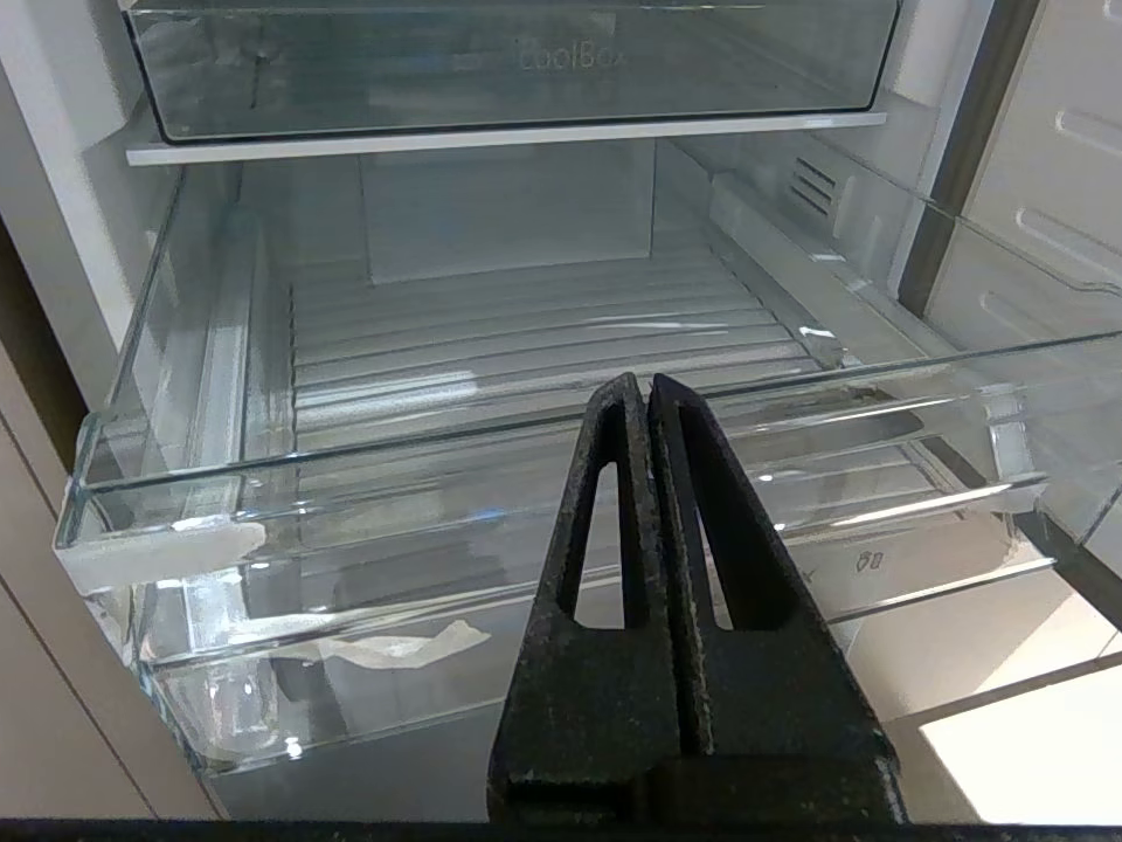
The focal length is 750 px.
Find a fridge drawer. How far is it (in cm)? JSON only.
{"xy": [290, 68], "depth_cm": 37.9}
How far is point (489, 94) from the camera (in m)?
0.413
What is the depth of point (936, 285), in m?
0.450
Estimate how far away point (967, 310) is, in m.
0.430
